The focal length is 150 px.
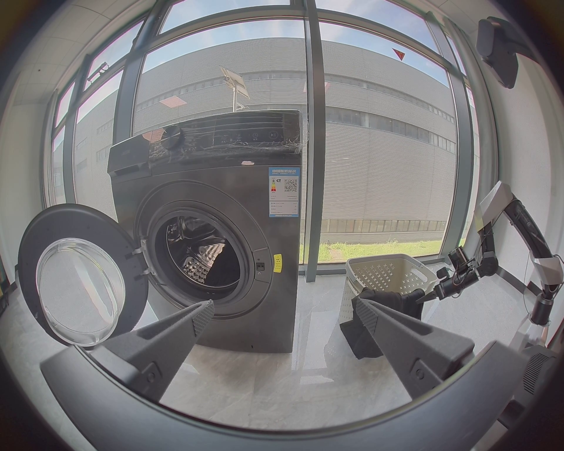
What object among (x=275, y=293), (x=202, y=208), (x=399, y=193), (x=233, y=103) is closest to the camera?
(x=202, y=208)

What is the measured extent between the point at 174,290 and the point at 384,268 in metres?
0.93

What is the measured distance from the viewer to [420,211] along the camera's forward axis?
3.268ft

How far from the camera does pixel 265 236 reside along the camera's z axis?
36.1 centimetres

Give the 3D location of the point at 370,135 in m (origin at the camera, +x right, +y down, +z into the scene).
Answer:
(0.565, -0.575, 0.805)

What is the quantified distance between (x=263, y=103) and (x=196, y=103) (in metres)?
0.46

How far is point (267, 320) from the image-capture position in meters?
0.45

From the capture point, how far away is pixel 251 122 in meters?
0.28

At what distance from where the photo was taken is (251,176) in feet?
1.04

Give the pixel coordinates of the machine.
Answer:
[222, 234]

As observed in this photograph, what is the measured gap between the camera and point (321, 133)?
2.486 ft

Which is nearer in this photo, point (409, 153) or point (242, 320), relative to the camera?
point (242, 320)

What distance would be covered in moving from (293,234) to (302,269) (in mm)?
804

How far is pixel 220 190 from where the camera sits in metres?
0.33

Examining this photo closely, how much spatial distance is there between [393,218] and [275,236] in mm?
1089

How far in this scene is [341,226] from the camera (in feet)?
3.39

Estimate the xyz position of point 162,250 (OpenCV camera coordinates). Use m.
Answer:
(-0.397, 0.085, 0.425)

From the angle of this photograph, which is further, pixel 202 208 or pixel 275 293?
pixel 275 293
